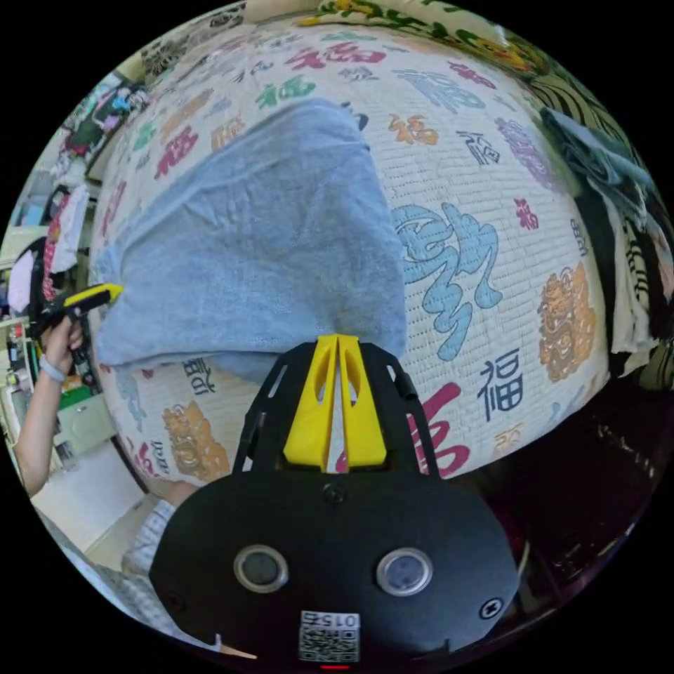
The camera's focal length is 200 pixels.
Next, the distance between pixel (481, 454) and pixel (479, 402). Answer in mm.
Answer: My estimate is 96 mm.
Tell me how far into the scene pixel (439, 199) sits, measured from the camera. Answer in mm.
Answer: I'd estimate 168 mm.
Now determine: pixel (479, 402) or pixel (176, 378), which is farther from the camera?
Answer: Pixel (176, 378) lies farther out.
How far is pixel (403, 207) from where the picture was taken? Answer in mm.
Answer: Somewhere near 176 mm.
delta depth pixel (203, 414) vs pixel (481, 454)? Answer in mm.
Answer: 61 mm, approximately.
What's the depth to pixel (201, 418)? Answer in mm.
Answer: Pixel (201, 418) sits about 280 mm away.
